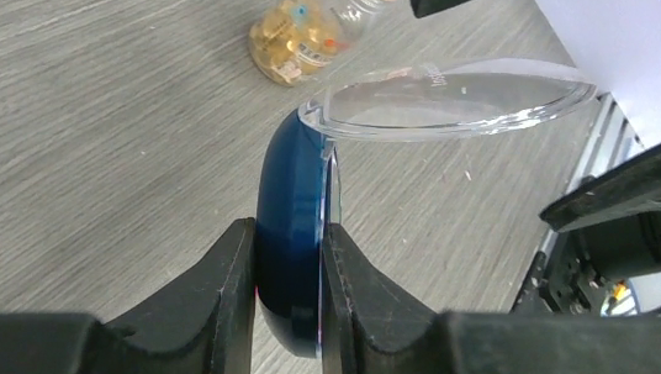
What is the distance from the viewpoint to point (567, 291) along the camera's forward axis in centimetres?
48.1

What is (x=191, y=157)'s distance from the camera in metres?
0.284

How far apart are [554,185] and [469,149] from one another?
139 mm

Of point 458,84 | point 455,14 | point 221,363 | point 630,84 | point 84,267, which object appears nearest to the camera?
point 221,363

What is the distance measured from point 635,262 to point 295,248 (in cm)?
45.3

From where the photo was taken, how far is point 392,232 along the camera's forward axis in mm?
370

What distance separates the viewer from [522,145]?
53.5 centimetres

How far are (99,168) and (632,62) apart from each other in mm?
698

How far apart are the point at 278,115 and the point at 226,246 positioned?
0.740 ft

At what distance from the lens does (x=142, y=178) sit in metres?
0.261

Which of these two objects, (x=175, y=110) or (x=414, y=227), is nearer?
(x=175, y=110)

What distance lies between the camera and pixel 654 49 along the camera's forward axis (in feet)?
2.258

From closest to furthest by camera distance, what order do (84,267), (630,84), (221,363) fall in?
(221,363)
(84,267)
(630,84)

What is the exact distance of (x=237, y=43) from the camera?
332mm

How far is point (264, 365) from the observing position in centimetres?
27.4

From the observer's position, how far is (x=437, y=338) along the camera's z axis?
3.9 cm

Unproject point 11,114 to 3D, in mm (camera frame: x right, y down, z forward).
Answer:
(-144, -33, 228)

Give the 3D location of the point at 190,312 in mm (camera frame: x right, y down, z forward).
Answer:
(-21, 19, 80)

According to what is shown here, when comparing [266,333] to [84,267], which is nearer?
[84,267]

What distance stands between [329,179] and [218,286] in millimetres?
53

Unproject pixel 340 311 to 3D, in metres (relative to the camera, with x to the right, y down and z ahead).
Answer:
(0.001, 0.019, 0.084)

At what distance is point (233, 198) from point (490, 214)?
249mm

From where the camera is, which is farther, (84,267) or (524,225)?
(524,225)
